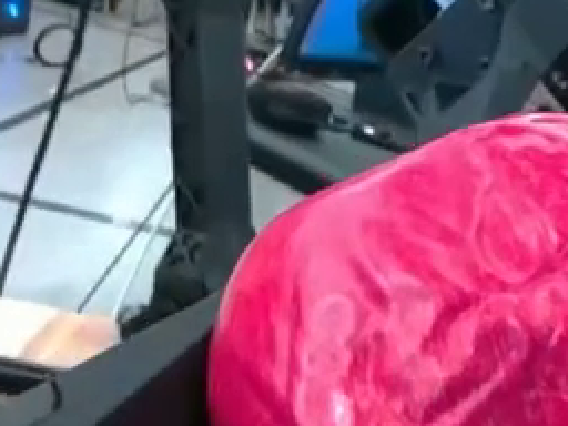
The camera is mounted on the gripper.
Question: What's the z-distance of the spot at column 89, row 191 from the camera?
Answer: 314.5 centimetres

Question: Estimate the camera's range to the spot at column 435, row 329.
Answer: 7.1 centimetres

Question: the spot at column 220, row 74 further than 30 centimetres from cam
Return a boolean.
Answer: True

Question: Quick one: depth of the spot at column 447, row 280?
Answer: 7.3 centimetres

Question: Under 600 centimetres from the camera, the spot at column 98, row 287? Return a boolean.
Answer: True

